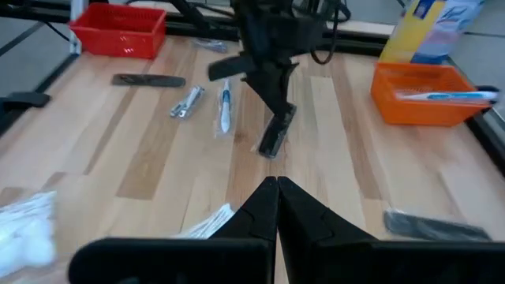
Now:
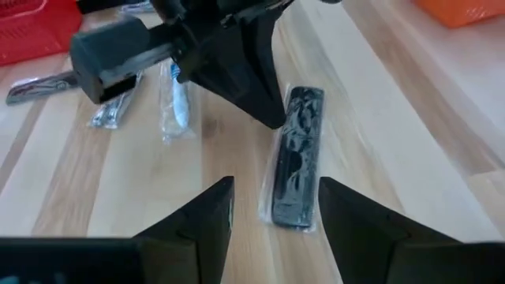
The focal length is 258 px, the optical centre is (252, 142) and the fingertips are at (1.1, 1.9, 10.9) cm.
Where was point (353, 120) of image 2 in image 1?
[317, 155]
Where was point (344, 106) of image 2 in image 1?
[315, 147]
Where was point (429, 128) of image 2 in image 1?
[355, 173]
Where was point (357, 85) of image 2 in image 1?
[326, 138]
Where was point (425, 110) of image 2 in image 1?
[357, 164]
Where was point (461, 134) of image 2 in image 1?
[369, 179]
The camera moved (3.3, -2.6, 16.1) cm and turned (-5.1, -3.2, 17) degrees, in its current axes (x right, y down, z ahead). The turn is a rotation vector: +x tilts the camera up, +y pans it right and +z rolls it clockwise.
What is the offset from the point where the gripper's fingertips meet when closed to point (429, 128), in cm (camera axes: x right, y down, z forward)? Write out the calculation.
Same point in image 1: (355, 173)
Lens distortion: small
Without the rotation = (355, 173) rotated by (5.1, 3.2, -17) degrees = (373, 116)
Parallax in x = 373 - 429 = -56 px
Pixels from centre = 373 - 252 = 121 px
Depth = (focal length × move right - pixels from centre × move ahead) / parallax = (258 × 3.3 - 121 × 16.1) / (-56) = (851.4 - 1948.1) / (-56) = -1096.7 / (-56) = 19.6 cm
Right of the camera ≈ 13.6 cm
Down from the camera ≈ -1.1 cm
From the fingertips = (right, down, depth) - fingertips = (13.6, -1.1, 19.6) - (1.1, 1.9, 10.9) = (12.5, -3.0, 8.7) cm
Between the fingers? no
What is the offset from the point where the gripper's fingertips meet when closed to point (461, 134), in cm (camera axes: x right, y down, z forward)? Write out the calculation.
Same point in image 1: (369, 179)
Lens distortion: small
Without the rotation = (369, 179) rotated by (5.1, 3.2, -17) degrees = (389, 118)
Parallax in x = 389 - 461 = -72 px
Pixels from centre = 389 - 252 = 137 px
Depth = (focal length × move right - pixels from centre × move ahead) / parallax = (258 × 3.3 - 137 × 16.1) / (-72) = (851.4 - 2205.7) / (-72) = -1354.3 / (-72) = 18.8 cm
Right of the camera ≈ 15.5 cm
Down from the camera ≈ -0.6 cm
From the fingertips = (right, down, depth) - fingertips = (15.5, -0.6, 18.8) - (1.1, 1.9, 10.9) = (14.4, -2.5, 7.9) cm
Between the fingers? no
